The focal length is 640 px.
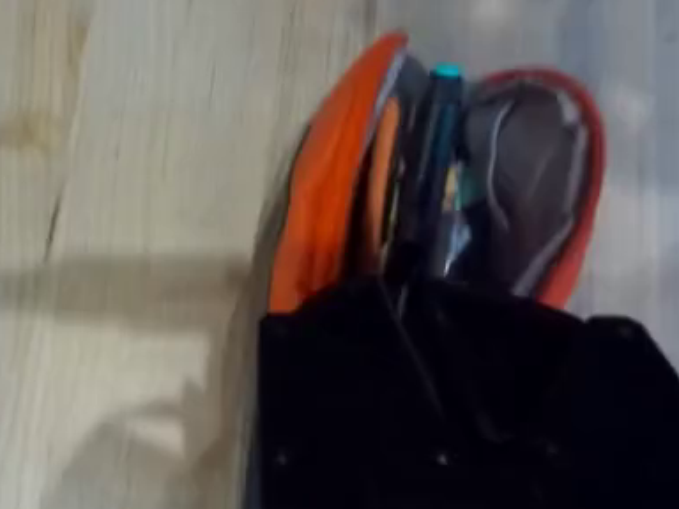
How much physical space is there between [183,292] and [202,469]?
75 mm

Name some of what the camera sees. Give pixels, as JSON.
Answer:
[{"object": "pen", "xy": [434, 161]}]

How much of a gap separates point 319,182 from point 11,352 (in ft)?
0.506

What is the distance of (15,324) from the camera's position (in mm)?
261

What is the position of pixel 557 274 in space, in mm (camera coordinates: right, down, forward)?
(73, 7, 230)

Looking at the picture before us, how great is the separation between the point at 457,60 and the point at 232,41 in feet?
0.365

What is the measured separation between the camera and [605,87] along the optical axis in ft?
1.119

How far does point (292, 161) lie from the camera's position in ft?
0.984

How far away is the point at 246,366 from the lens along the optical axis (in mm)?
279

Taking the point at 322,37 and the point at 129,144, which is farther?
the point at 322,37

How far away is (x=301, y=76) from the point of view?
1.011 feet

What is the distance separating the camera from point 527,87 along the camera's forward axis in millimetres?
245

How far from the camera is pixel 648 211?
1.093ft

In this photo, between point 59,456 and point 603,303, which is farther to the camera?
point 603,303

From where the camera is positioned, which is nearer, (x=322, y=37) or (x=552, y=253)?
(x=552, y=253)

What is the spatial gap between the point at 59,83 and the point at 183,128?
0.061 metres

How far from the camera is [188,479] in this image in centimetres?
26.7

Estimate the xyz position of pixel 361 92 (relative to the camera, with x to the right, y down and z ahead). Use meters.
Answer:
(0.007, -0.055, 0.219)
